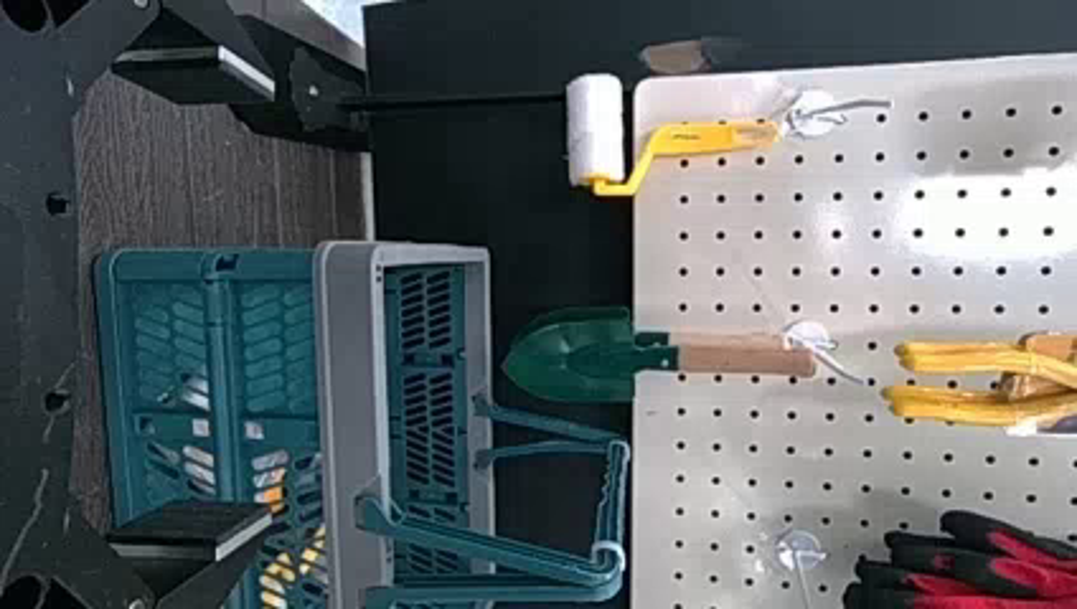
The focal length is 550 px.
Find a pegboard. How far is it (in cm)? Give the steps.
Pixel: (885, 229)
Edge pixels: (854, 69), (854, 562)
Span in pixels = 562 - 69 = 493 px
Actual span ≈ 39.1 cm
Depth = focal length * actual span / span in pixels = 550 * 39.1 / 493 = 43.6 cm
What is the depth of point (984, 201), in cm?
41.0
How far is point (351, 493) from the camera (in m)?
0.264
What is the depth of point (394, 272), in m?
0.446
